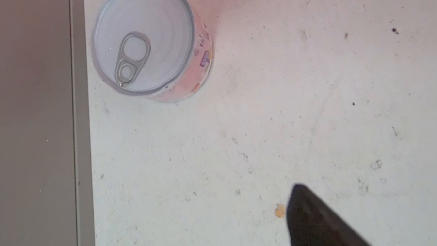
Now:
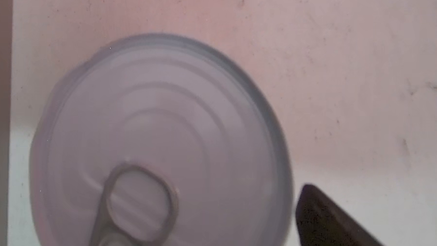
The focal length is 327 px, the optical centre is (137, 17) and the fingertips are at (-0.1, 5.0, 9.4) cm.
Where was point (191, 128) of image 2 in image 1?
[153, 14]
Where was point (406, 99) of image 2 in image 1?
[304, 7]
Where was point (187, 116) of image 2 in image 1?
[151, 10]
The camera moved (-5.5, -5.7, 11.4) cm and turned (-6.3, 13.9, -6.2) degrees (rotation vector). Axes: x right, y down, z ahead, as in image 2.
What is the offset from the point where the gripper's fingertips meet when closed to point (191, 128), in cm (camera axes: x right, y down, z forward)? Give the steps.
In image 1: (153, 14)
Lens distortion: small
Without the rotation = (153, 14) rotated by (6.3, -13.9, 6.2) degrees = (75, -25)
Shift in y = -25 − 128 = -153 px
Pixels from centre = -25 − 17 = -42 px
Depth = (focal length × move down − pixels from centre × move ahead) ÷ shift = (327 × (-5.7) − (-42) × 11.4) ÷ (-153) = (-1863.9 − (-478.8)) ÷ (-153) = -1385.1 ÷ (-153) = 9.1 cm
Right of the camera ≈ 1.5 cm
Down from the camera ≈ 2.9 cm
Offset = (right, down, depth) − fingertips = (1.5, 2.9, 9.1) − (-0.1, 5.0, 9.4) = (1.6, -2.1, -0.3) cm
Would closing now pinch that exact spot? no
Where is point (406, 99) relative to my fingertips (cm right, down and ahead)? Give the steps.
In image 1: (304, 7)
Lens distortion: small
Without the rotation = (304, 7) rotated by (6.3, -13.9, 6.2) degrees = (216, -14)
Shift in x = 216 − 406 = -190 px
Pixels from centre = 216 − 137 = 79 px
Depth = (focal length × move right − pixels from centre × move ahead) ÷ shift = (327 × (-5.5) − 79 × 11.4) ÷ (-190) = (-1798.5 − 900.6) ÷ (-190) = -2699.1 ÷ (-190) = 14.2 cm
Right of the camera ≈ 11.8 cm
Down from the camera ≈ 3.4 cm
Offset = (right, down, depth) − fingertips = (11.8, 3.4, 14.2) − (-0.1, 5.0, 9.4) = (11.9, -1.6, 4.8) cm
Would closing now pinch that exact spot? no
